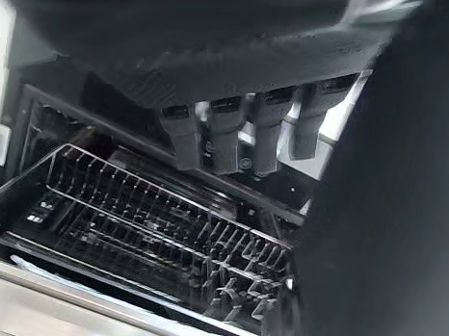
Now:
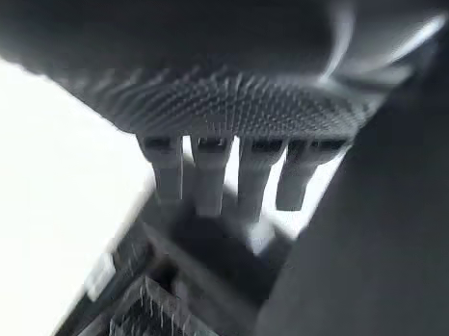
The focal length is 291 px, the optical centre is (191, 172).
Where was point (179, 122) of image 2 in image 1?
on the gripper
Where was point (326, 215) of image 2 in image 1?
on the gripper
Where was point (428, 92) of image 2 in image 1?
on the gripper
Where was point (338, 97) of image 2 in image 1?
on the gripper
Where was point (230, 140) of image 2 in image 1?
on the gripper
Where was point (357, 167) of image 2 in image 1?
on the gripper
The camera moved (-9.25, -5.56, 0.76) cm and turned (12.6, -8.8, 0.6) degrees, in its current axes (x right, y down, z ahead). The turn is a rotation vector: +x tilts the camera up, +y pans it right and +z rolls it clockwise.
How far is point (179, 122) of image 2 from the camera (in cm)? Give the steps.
In image 1: it moves with the camera, so can't triangulate
Estimated depth ~ 7.6 cm
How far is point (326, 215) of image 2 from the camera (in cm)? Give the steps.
In image 1: it moves with the camera, so can't triangulate
Estimated depth ~ 8.2 cm
